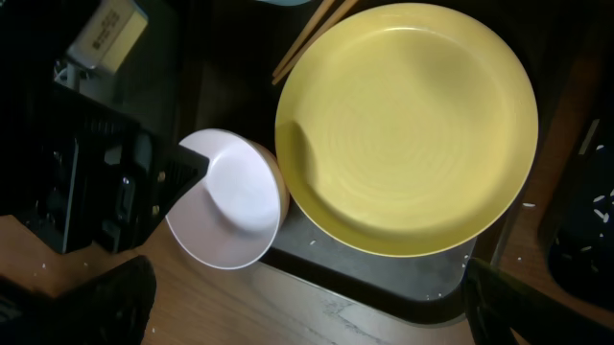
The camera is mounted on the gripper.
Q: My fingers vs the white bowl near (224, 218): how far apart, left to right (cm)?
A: 8.1 cm left
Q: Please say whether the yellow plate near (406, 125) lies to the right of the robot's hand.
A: yes
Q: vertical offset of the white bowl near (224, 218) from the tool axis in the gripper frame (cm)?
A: 10.2 cm down
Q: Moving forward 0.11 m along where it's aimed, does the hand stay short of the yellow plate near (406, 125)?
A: yes
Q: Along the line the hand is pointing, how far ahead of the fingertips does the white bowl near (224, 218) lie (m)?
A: 0.191 m
